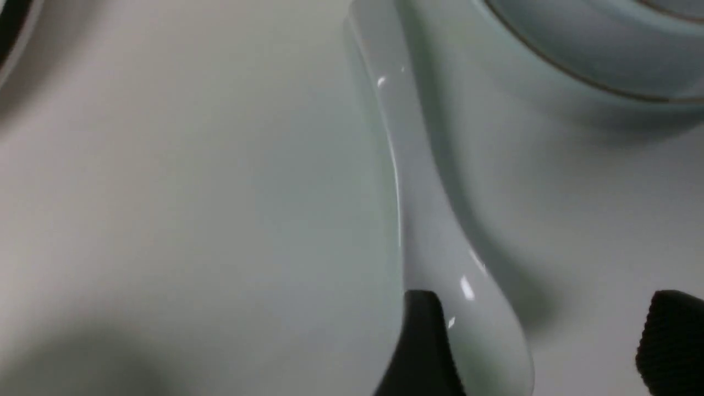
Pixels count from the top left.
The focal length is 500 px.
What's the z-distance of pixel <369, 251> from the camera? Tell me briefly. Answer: The camera is 18.2 centimeters from pixel <369, 251>.
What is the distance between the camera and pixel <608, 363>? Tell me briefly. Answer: Maybe 19.5 centimeters.
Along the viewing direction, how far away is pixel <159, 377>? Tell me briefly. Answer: Around 17.6 centimeters.
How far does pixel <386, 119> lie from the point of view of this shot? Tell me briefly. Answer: 18.0 centimeters from the camera.
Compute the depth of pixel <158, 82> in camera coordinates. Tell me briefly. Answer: Roughly 17.1 centimeters from the viewpoint.
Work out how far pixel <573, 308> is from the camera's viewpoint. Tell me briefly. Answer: I'd estimate 19.2 centimeters.
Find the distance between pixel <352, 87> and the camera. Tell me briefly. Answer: Estimated at 17.9 centimeters.
